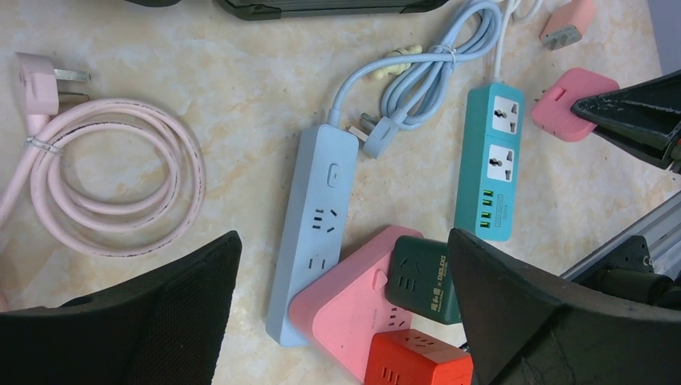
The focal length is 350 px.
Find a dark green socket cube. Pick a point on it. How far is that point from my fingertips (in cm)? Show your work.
Where the fingertips would meet: pixel (346, 237), depth ≈ 14.9 cm
Dark green socket cube: pixel (419, 288), depth ≈ 25.9 cm
Ahead = object depth − fingertip depth = 25.9 − 14.9 = 11.0 cm
Right of the fingertips ≈ 5.5 cm
Down from the fingertips ≈ 5.2 cm
Total distance = √(ahead² + right² + down²) = √(11.0² + 5.5² + 5.2²) = 13.4 cm
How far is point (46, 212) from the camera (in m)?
0.215
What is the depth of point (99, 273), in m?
0.243
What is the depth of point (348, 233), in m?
0.318
